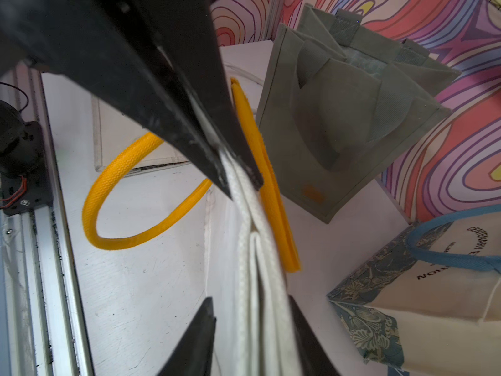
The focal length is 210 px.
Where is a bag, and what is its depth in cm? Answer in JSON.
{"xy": [348, 106], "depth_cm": 31.9}
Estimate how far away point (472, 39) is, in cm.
39.3
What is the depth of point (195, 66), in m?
0.066
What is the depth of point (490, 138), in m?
0.411
